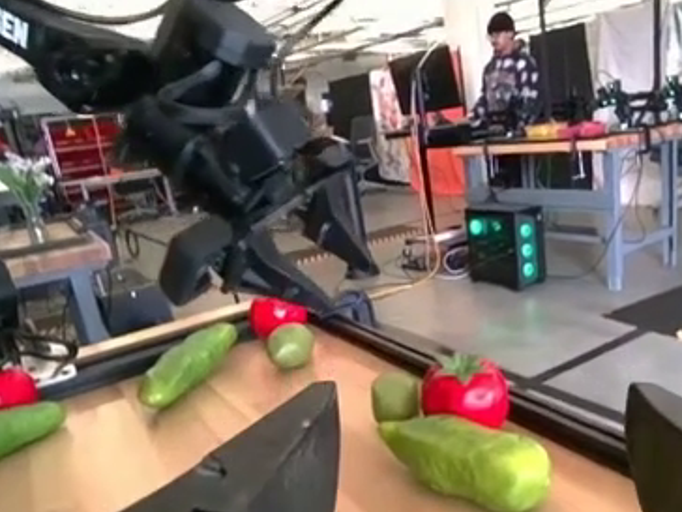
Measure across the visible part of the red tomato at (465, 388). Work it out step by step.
Physical span ≈ 6.4 cm
Edge pixels: (423, 379), (508, 397)
Span in the image = sqrt((508 - 423)^2 + (397 - 379)^2) = 87 px
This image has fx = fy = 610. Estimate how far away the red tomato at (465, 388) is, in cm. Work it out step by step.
Depth = focal length * physical span / span in the image = 610 * 6.4 / 87 = 44.9 cm
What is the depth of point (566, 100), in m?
3.72
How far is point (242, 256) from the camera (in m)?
0.42
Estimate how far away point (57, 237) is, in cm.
194.5
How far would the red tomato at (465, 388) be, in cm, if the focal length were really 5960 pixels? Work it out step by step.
Depth = focal length * physical span / span in the image = 5960 * 6.4 / 87 = 438.4 cm
